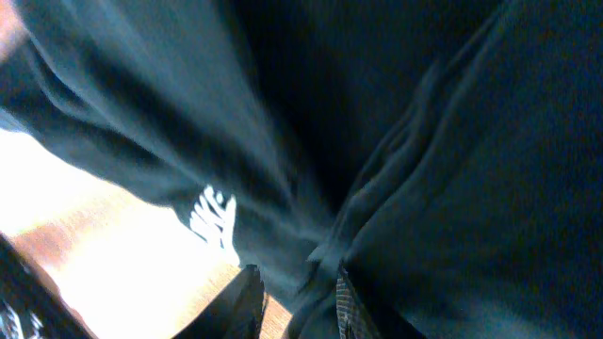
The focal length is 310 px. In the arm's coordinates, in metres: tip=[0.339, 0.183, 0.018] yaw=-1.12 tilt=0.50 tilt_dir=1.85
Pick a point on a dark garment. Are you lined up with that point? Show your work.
Dark garment: at (409, 106)
Spot straight below the gripper: (316, 257)
Error right in the picture ≈ 0.024 m
Error up in the picture ≈ 0.053 m
Picture right, in the arm's axes = (cos(yaw), sin(yaw)) = (cos(-1.12), sin(-1.12)) = (0.436, -0.900)
Picture up, in the arm's axes = (-sin(yaw), cos(yaw)) = (0.900, 0.436)
Move = error right × picture right + error up × picture up = 0.024 × (0.436, -0.900) + 0.053 × (0.900, 0.436) = (0.058, 0.002) m
New position = tip + move = (0.339, 0.183) + (0.058, 0.002) = (0.397, 0.185) m
Distance to move = √(0.058² + 0.002²) = 0.058 m
Lined up (within 0.02 m)? 0.058 ≥ 0.02, so no
